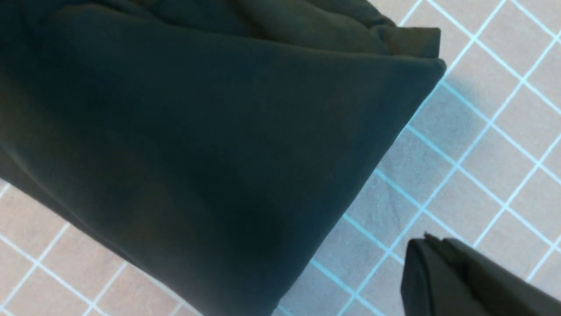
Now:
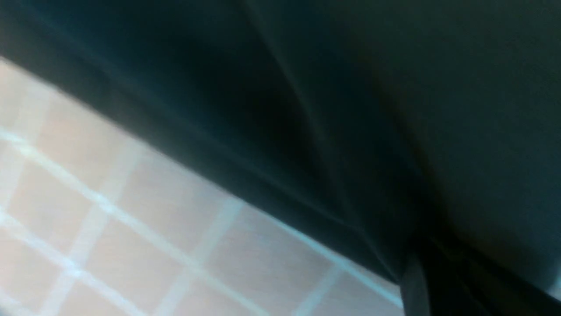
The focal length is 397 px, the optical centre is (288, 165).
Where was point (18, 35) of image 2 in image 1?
[2, 153]
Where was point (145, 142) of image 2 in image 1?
[73, 222]
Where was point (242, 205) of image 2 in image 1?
[128, 262]
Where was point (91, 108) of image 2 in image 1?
[40, 199]
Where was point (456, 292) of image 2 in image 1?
on the gripper
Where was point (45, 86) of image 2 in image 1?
[10, 183]
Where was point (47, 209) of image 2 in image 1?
out of view
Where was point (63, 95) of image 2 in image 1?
[22, 190]
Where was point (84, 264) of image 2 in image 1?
[7, 300]
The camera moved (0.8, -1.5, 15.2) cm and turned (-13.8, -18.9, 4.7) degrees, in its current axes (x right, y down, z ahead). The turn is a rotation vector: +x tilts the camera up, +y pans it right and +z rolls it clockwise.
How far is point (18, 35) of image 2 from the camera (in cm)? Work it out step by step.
In image 1: (2, 153)
Lens distortion: small
Corrected for the turn = (2, 153) rotated by (13.8, 18.9, -4.7) degrees = (159, 80)
Parallax in x = 159 − 18 = 141 px
Pixels from centre = 159 − 288 = -129 px
Depth = (focal length × move right − pixels from centre × move ahead) ÷ parallax = (397 × 0.8 − (-129) × 15.2) ÷ 141 = (317.6 − (-1960.8)) ÷ 141 = 2278.4 ÷ 141 = 16.2 cm
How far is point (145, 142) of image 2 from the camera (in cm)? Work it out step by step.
In image 1: (73, 222)
Lens distortion: small
Corrected for the turn = (73, 222) rotated by (13.8, 18.9, -4.7) degrees = (224, 135)
Parallax in x = 224 − 145 = 79 px
Pixels from centre = 224 − 288 = -64 px
Depth = (focal length × move right − pixels from centre × move ahead) ÷ parallax = (397 × 0.8 − (-64) × 15.2) ÷ 79 = (317.6 − (-972.8)) ÷ 79 = 1290.4 ÷ 79 = 16.3 cm
